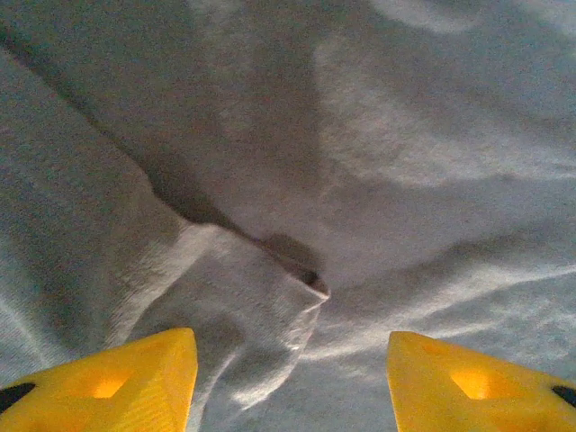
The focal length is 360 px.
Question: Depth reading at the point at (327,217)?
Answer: 12.6cm

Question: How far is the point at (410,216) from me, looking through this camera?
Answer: 13.5cm

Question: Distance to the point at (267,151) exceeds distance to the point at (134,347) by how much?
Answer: 3.6cm

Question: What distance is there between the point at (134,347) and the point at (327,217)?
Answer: 7.4cm

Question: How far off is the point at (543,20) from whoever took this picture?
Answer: 13.1cm

